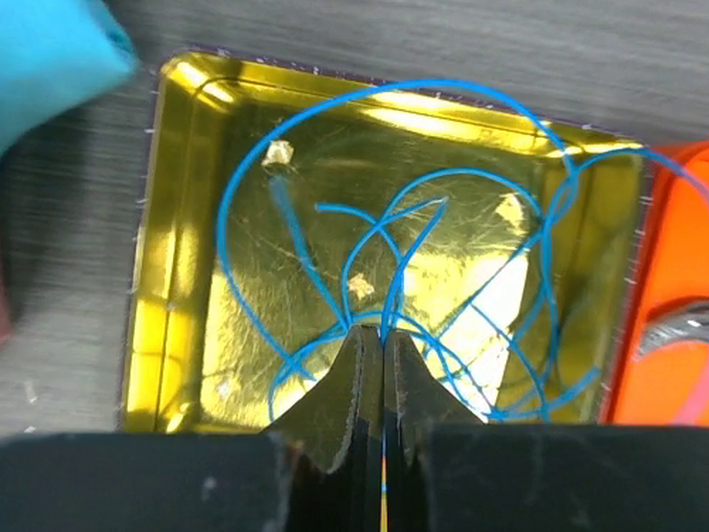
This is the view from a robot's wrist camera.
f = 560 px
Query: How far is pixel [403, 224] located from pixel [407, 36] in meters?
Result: 0.077
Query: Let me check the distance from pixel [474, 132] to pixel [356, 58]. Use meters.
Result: 0.057
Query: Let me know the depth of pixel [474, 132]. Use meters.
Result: 0.232
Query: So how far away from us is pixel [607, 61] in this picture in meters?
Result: 0.233
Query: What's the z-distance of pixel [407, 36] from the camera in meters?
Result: 0.229
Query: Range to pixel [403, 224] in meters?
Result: 0.237
